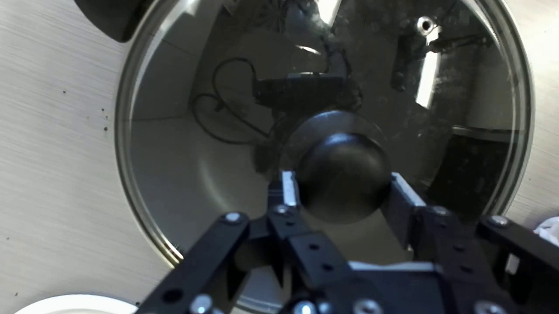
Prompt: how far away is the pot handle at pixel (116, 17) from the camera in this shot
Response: Looks like 27.1 cm.

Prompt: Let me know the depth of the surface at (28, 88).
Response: It's 28.9 cm away.

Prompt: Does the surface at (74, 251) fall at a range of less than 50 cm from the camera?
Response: Yes

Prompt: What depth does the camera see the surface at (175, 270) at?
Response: Close to 9.4 cm.

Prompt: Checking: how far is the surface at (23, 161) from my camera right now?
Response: Roughly 30.3 cm from the viewpoint.

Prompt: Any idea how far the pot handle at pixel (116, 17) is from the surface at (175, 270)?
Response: Around 25.7 cm.

